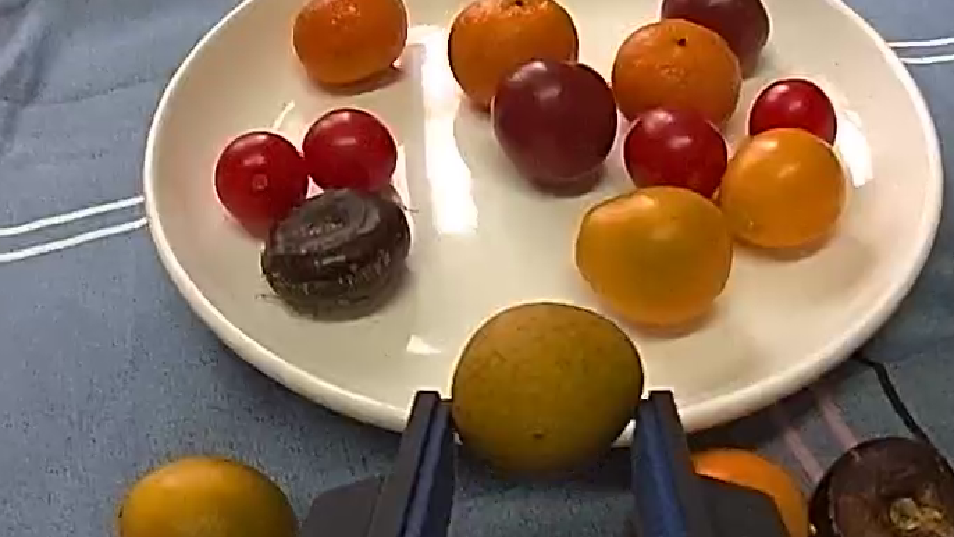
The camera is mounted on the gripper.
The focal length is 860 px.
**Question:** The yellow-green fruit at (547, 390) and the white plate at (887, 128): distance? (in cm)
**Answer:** 20.4 centimetres.

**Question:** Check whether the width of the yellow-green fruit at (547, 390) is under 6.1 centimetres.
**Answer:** Yes.

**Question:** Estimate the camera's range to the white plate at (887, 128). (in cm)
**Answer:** 27.1 centimetres.

